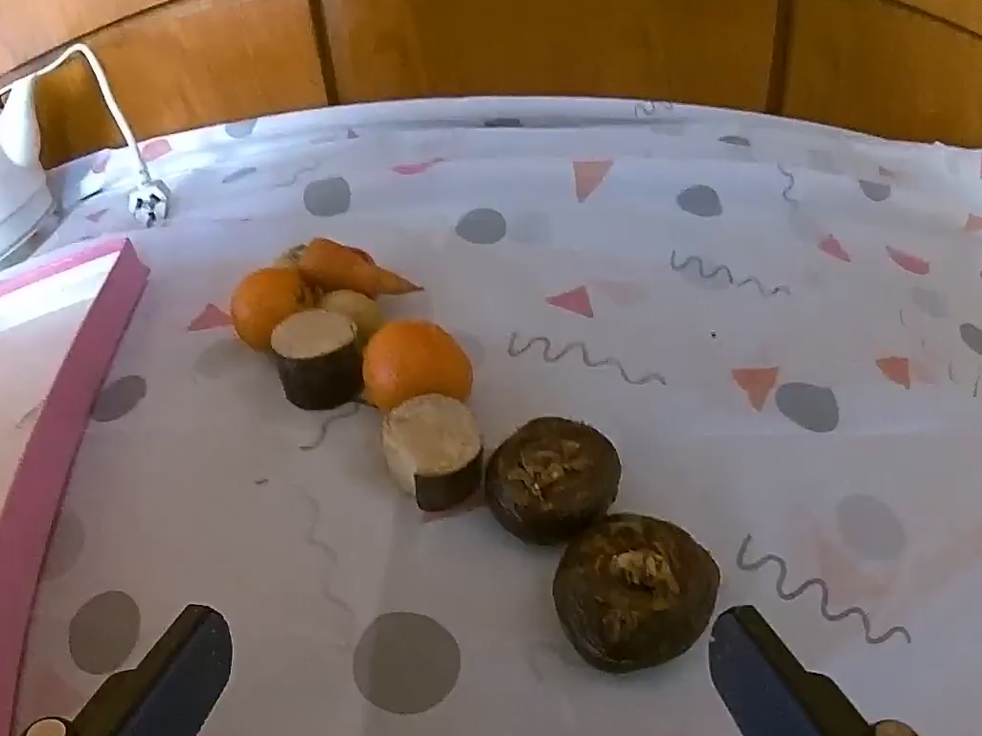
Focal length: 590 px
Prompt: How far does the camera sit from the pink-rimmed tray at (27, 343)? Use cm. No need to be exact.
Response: 28 cm

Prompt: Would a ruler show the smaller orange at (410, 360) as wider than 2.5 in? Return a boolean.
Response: false

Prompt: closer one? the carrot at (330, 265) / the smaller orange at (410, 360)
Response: the smaller orange

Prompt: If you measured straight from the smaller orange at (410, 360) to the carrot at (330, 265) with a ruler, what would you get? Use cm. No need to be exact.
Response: 8 cm

